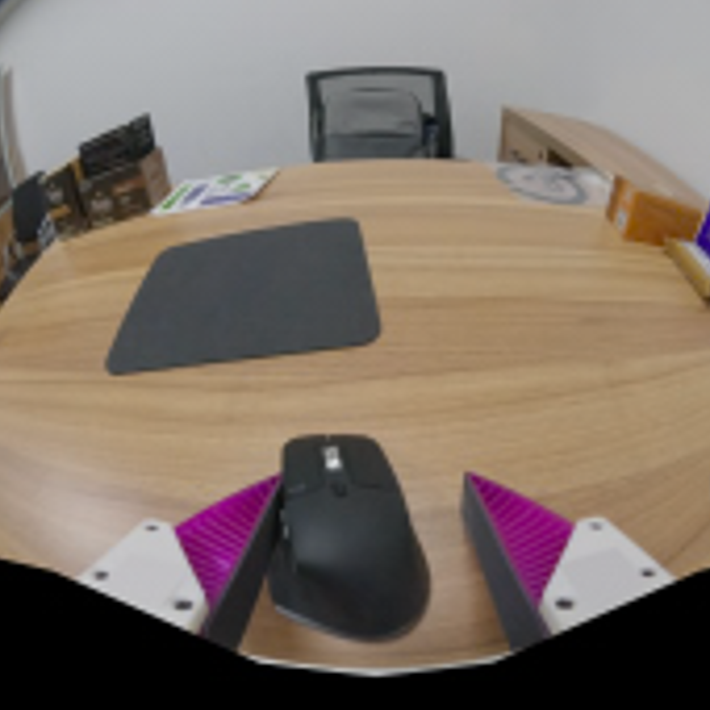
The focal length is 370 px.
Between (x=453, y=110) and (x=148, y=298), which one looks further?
(x=453, y=110)

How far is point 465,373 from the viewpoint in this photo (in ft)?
0.833

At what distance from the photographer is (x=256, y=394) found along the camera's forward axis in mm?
254

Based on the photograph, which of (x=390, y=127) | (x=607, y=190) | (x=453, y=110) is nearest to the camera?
(x=607, y=190)

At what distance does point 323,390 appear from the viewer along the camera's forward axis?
25.3 cm

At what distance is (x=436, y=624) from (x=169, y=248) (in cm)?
47.2

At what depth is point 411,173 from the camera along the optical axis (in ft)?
1.697

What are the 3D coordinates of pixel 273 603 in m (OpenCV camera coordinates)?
(-0.045, 0.131, 0.156)

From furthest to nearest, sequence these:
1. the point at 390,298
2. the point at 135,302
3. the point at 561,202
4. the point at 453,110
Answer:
the point at 453,110 > the point at 561,202 > the point at 135,302 > the point at 390,298

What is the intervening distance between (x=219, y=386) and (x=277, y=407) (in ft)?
0.173

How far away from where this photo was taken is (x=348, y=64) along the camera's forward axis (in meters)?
1.221

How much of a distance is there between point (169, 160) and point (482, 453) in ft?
6.519

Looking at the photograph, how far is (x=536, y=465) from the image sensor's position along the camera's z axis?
200mm

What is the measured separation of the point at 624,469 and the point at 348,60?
1713 mm

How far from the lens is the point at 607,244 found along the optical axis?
0.368 meters

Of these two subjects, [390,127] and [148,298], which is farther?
[390,127]

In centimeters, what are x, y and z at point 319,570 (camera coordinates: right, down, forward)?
(-1.5, 8.3, 12.3)

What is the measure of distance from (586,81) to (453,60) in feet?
2.080

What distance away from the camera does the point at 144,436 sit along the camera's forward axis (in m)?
0.233

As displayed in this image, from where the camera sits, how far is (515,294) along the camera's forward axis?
308 mm

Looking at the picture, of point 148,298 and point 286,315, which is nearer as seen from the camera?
point 286,315

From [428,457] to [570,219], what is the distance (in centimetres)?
40.1

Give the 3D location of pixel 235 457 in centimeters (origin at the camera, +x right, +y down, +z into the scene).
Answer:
(-7.7, 6.6, 22.2)
